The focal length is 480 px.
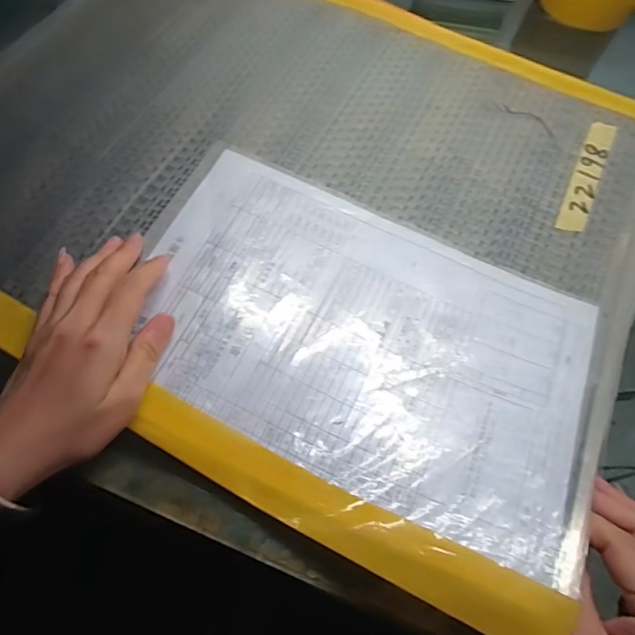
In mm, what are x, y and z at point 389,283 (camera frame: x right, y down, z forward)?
(48, -23, 347)

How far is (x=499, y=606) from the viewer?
23.6cm

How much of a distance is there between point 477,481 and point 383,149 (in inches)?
10.43

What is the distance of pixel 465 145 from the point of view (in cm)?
41.9

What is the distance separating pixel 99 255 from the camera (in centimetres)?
31.2

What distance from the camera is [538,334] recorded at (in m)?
0.34

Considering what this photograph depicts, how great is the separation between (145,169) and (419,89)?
249 millimetres

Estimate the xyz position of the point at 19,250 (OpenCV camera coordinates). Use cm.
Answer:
(-21.2, -4.7, 32.2)

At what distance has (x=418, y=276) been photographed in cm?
35.2

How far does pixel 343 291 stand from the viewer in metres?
0.34

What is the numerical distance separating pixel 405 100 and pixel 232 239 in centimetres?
20.9

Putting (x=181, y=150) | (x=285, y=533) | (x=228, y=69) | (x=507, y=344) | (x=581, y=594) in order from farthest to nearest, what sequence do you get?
(x=228, y=69), (x=181, y=150), (x=507, y=344), (x=285, y=533), (x=581, y=594)

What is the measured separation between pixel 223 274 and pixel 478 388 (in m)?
0.18

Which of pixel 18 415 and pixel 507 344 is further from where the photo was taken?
pixel 507 344

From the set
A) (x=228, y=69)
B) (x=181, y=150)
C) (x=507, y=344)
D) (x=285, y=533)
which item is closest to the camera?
(x=285, y=533)

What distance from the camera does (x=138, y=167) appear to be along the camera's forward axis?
366mm

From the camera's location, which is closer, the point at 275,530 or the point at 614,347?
the point at 275,530

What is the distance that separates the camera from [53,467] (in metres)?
0.24

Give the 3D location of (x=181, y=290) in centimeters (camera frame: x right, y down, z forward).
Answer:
(-9.6, -1.8, 32.4)

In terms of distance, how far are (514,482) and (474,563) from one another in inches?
2.10

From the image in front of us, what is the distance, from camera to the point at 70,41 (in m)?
0.43

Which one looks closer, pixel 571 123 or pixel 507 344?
pixel 507 344

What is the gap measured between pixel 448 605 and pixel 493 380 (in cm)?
13.8
